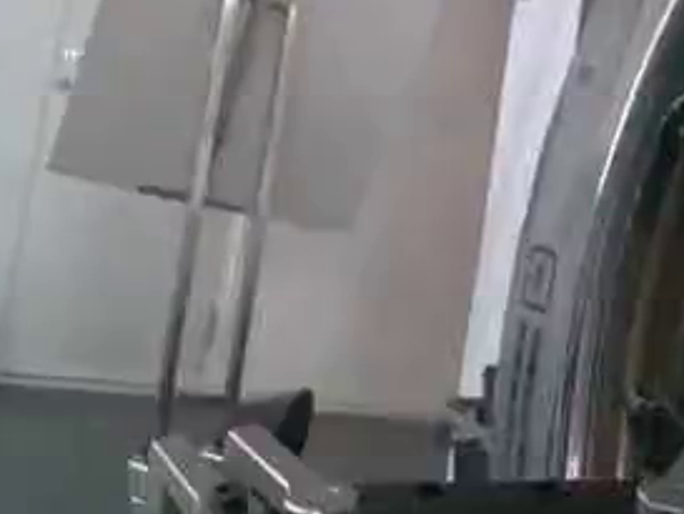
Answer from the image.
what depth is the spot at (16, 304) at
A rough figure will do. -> About 258 centimeters
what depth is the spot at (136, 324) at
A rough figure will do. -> About 267 centimeters
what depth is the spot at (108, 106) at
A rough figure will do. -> About 121 centimeters
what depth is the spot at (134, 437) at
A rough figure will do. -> About 205 centimeters
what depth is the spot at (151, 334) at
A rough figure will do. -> About 268 centimeters
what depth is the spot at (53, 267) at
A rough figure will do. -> About 260 centimeters
